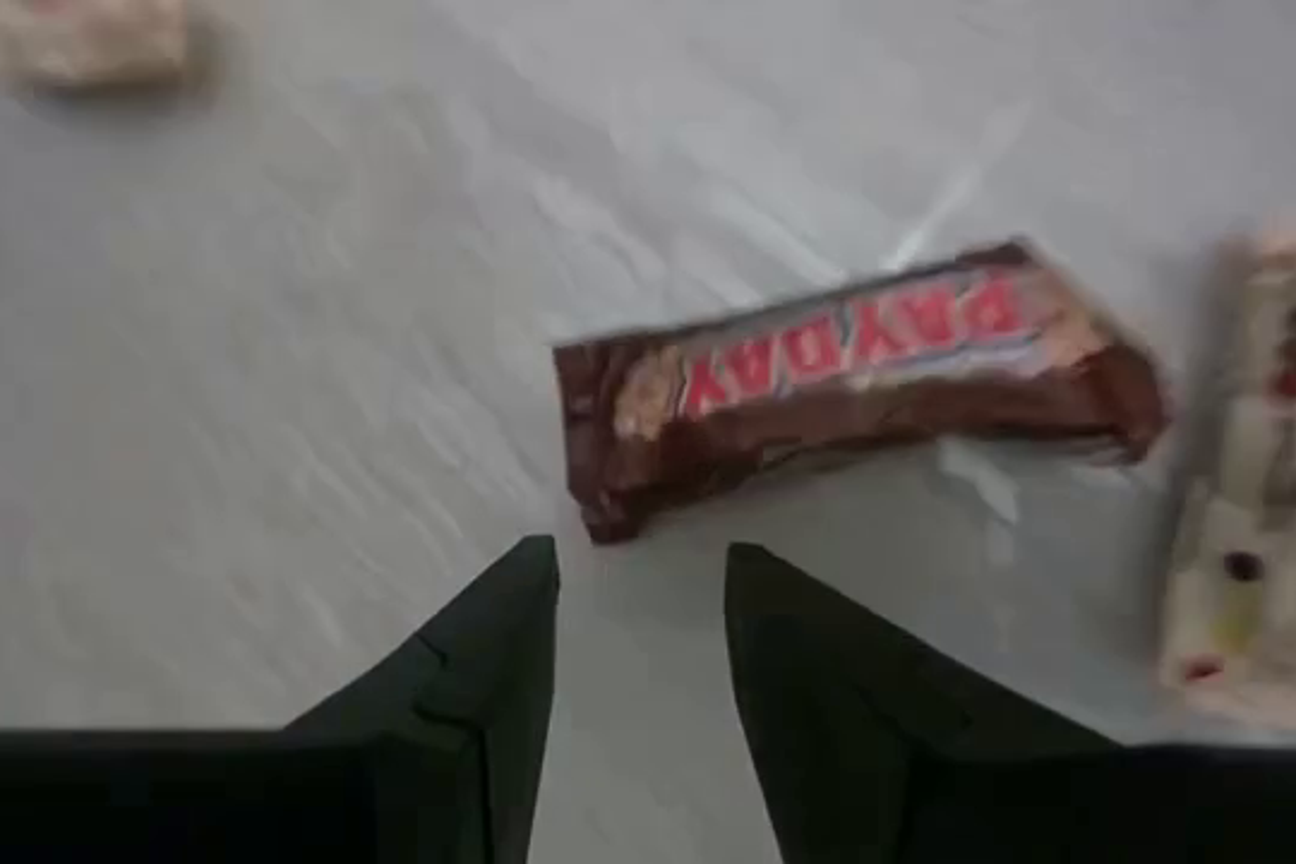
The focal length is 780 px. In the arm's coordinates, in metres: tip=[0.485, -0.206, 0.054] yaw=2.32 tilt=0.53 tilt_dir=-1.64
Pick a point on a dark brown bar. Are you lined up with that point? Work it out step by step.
Dark brown bar: at (860, 385)
Spot straight below the gripper: (719, 530)
Error right in the picture ≈ 0.027 m
Error up in the picture ≈ 0.027 m
Picture right, in the arm's axes = (cos(yaw), sin(yaw)) = (cos(2.32), sin(2.32)) = (-0.681, 0.732)
Picture up, in the arm's axes = (-sin(yaw), cos(yaw)) = (-0.732, -0.681)
Move = error right × picture right + error up × picture up = 0.027 × (-0.681, 0.732) + 0.027 × (-0.732, -0.681) = (-0.038, 0.001) m
New position = tip + move = (0.485, -0.206) + (-0.038, 0.001) = (0.447, -0.205) m
Length of the move = √((-0.038)² + 0.001²) = 0.038 m
Lined up (within 0.02 m)? 0.038 ≥ 0.02, so no
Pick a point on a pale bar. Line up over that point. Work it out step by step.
Pale bar: at (1244, 507)
Spot straight below the gripper: (719, 530)
Error right in the picture ≈ 0.082 m
Error up in the picture ≈ 0.008 m
Picture right, in the arm's axes = (cos(yaw), sin(yaw)) = (cos(2.32), sin(2.32)) = (-0.681, 0.732)
Picture up, in the arm's axes = (-sin(yaw), cos(yaw)) = (-0.732, -0.681)
Move = error right × picture right + error up × picture up = 0.082 × (-0.681, 0.732) + 0.008 × (-0.732, -0.681) = (-0.062, 0.055) m
New position = tip + move = (0.485, -0.206) + (-0.062, 0.055) = (0.423, -0.151) m
Length of the move = √((-0.062)² + 0.055²) = 0.083 m
Lined up already (within 0.02 m)? 0.083 ≥ 0.02, so no
